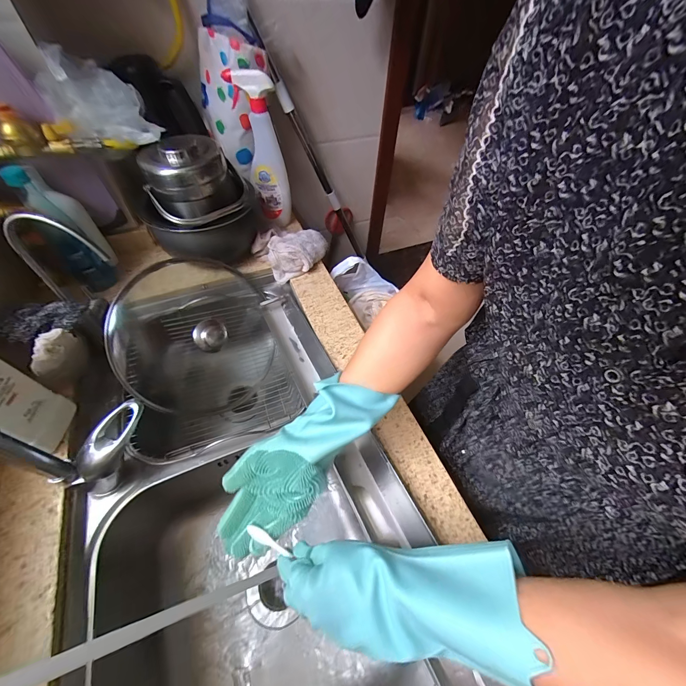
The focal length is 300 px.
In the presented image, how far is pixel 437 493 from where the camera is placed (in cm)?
42.6

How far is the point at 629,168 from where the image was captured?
0.146 metres

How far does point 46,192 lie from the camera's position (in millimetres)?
533

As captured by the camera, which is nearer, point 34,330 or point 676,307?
point 676,307

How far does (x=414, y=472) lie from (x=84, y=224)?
2.555 ft

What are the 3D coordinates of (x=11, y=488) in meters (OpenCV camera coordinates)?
(-0.455, 0.200, 0.417)

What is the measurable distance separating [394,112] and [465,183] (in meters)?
1.066

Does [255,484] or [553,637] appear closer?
[553,637]

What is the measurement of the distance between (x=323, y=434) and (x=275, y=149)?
2.100 ft

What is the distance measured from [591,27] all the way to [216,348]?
1.952ft

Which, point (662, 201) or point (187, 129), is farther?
point (187, 129)

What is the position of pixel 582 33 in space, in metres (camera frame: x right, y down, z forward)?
(0.109, -0.141, 0.139)

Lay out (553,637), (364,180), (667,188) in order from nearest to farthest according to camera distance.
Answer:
(667,188)
(553,637)
(364,180)

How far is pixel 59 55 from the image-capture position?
0.454m

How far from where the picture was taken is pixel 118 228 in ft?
2.257

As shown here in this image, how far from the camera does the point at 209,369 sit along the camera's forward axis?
732 mm

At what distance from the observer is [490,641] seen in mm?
226

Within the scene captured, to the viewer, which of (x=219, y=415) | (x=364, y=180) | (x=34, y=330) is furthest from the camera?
(x=364, y=180)

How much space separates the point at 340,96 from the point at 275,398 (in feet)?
2.799

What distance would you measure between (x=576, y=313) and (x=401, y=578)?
0.886 feet

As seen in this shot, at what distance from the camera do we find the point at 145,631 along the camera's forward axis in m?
0.267

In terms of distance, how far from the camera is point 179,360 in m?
0.711

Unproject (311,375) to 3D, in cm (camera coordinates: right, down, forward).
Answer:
(-5.9, 6.0, 56.6)
